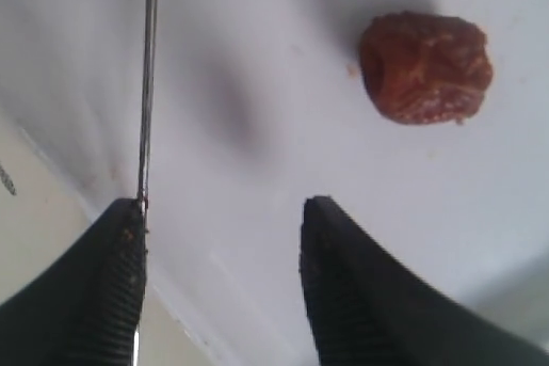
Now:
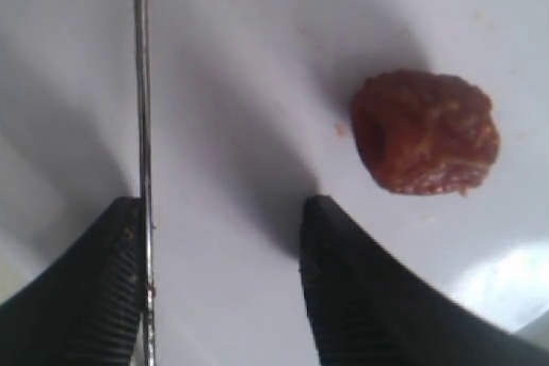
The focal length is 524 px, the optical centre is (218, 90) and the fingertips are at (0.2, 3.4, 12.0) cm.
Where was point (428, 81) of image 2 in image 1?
[427, 18]
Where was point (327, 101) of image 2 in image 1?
[339, 43]
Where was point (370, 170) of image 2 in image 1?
[374, 101]
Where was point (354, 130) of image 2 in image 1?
[362, 67]
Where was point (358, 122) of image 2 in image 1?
[365, 58]
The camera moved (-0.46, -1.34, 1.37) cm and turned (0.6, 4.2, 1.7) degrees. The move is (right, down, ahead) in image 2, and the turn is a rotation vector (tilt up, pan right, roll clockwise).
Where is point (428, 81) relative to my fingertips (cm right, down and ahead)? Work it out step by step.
Match in image 1: (427, 18)
Lens distortion: small
Corrected for the turn = (427, 18) rotated by (-0.6, -4.2, -1.7) degrees = (381, 20)
Disparity in y = 20 - 81 = -61 px
Pixels from centre = 20 - 90 = -70 px
Depth = (focal length * move down - pixels from centre * move ahead) / disparity = (524 * (-1.34) - (-70) * 1.37) / (-61) = (-702.16 - (-95.9)) / (-61) = -606.26 / (-61) = 9.9 cm
Right of the camera = (x - centre x) * depth / focal length = (428 - 218) * 9.9 / 524 = 4.0 cm
Down from the camera = (y - centre y) * depth / focal length = (81 - 90) * 9.9 / 524 = -0.2 cm
Offset = (right, down, depth) - fingertips = (4.0, -0.2, 9.9) - (0.2, 3.4, 12.0) = (3.8, -3.6, -2.1) cm
Between the fingers? no
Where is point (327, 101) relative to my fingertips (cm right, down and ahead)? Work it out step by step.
Match in image 1: (339, 43)
Lens distortion: small
Corrected for the turn = (339, 43) rotated by (-0.6, -4.2, -1.7) degrees = (298, 46)
Disparity in y = 46 - 101 = -55 px
Pixels from centre = 46 - 90 = -44 px
Depth = (focal length * move down - pixels from centre * move ahead) / disparity = (524 * (-1.34) - (-44) * 1.37) / (-55) = (-702.16 - (-60.28)) / (-55) = -641.88 / (-55) = 11.7 cm
Right of the camera = (x - centre x) * depth / focal length = (327 - 218) * 11.7 / 524 = 2.4 cm
Down from the camera = (y - centre y) * depth / focal length = (101 - 90) * 11.7 / 524 = 0.2 cm
Offset = (right, down, depth) - fingertips = (2.4, 0.2, 11.7) - (0.2, 3.4, 12.0) = (2.2, -3.2, -0.3) cm
Between the fingers? no
